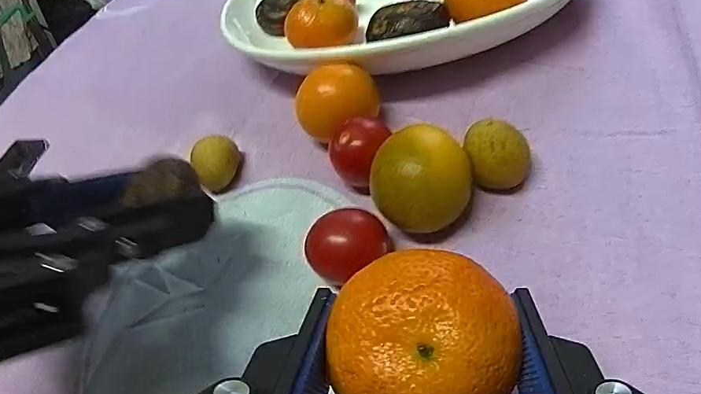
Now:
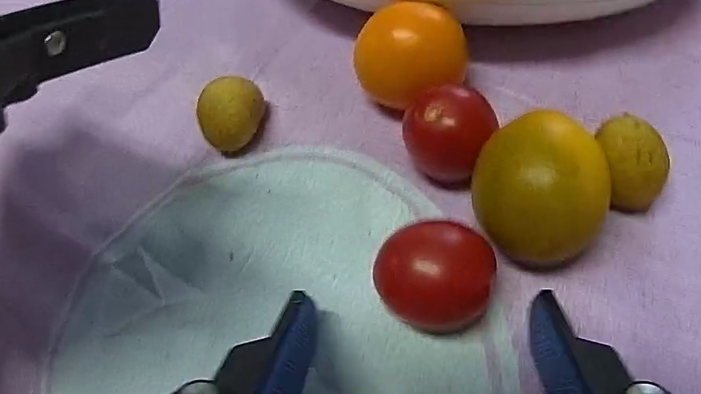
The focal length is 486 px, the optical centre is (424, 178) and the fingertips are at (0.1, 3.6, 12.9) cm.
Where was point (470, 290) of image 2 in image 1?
[371, 254]
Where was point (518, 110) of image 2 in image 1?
[402, 128]
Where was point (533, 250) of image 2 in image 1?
[412, 223]
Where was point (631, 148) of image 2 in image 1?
[485, 140]
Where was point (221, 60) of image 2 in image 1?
[207, 127]
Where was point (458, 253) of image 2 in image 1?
[359, 229]
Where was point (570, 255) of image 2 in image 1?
[445, 225]
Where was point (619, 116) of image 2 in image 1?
[482, 120]
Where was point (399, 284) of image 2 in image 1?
[319, 253]
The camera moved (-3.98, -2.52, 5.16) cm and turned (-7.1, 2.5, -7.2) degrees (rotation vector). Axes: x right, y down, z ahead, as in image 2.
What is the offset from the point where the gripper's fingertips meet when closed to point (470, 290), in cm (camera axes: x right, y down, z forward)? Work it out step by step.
Same point in image 1: (371, 254)
Lens distortion: small
Corrected for the turn = (371, 254) rotated by (7.1, -2.5, 7.2) degrees = (345, 185)
Shift in x = 345 - 470 = -125 px
Pixels from centre = 345 - 424 = -79 px
Depth = (focal length × move right - pixels from centre × move ahead) / shift = (486 × (-3.98) - (-79) × 5.16) / (-125) = (-1934.28 - (-407.64)) / (-125) = -1526.64 / (-125) = 12.2 cm
Right of the camera = (x - centre x) × depth / focal length = (470 - 424) × 12.2 / 486 = 1.2 cm
Down from the camera = (y - centre y) × depth / focal length = (290 - 178) × 12.2 / 486 = 2.8 cm
Offset = (right, down, depth) - fingertips = (1.2, 2.8, 12.2) - (0.1, 3.6, 12.9) = (1.1, -0.8, -0.7) cm
Between the fingers? yes
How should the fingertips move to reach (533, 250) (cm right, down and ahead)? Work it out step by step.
Same point in image 1: (412, 223)
Lens distortion: small
Corrected for the turn = (412, 223) rotated by (7.1, -2.5, 7.2) degrees = (389, 160)
Shift in x = 389 - 533 = -144 px
Pixels from centre = 389 - 424 = -35 px
Depth = (focal length × move right - pixels from centre × move ahead) / shift = (486 × (-3.98) - (-35) × 5.16) / (-144) = (-1934.28 - (-180.6)) / (-144) = -1753.68 / (-144) = 12.2 cm
Right of the camera = (x - centre x) × depth / focal length = (533 - 424) × 12.2 / 486 = 2.7 cm
Down from the camera = (y - centre y) × depth / focal length = (250 - 178) × 12.2 / 486 = 1.8 cm
Offset = (right, down, depth) - fingertips = (2.7, 1.8, 12.2) - (0.1, 3.6, 12.9) = (2.6, -1.8, -0.7) cm
Between the fingers? no
